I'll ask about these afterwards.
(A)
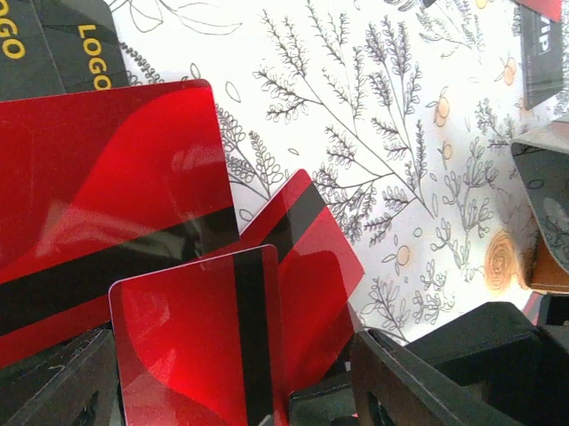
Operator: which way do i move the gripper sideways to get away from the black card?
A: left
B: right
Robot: B
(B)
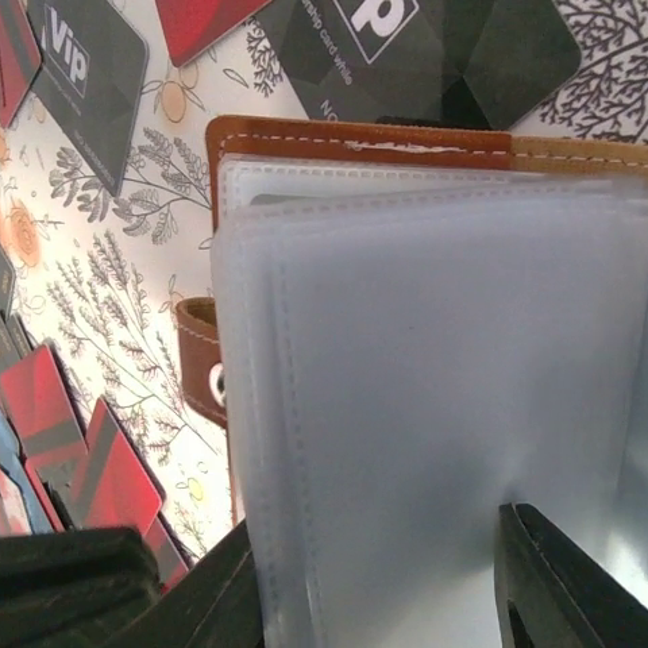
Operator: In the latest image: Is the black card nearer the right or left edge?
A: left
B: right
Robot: B
